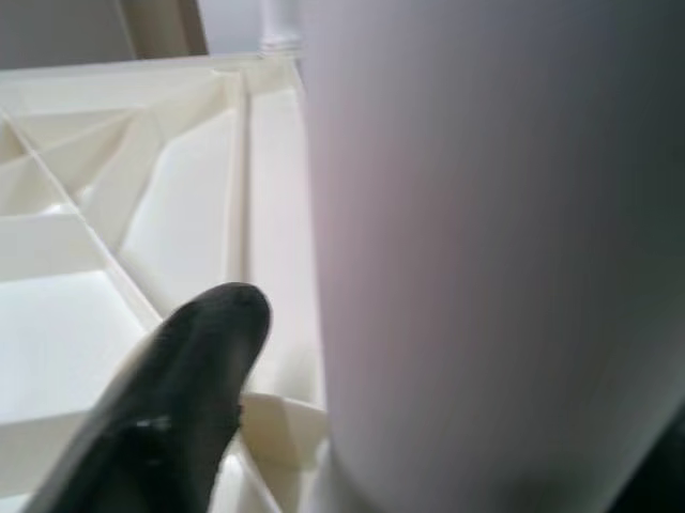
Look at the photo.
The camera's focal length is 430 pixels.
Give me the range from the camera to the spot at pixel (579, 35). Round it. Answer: 3 centimetres
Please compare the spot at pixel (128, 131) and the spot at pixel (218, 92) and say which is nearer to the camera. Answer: The spot at pixel (128, 131)
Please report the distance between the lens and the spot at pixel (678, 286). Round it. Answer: 4 centimetres
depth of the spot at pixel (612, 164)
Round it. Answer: 4 centimetres
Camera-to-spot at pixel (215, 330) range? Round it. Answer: 7 centimetres
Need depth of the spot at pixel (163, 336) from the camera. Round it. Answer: 7 centimetres
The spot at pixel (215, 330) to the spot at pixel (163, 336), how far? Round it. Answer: 1 centimetre
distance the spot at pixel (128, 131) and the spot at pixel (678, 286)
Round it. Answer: 31 centimetres
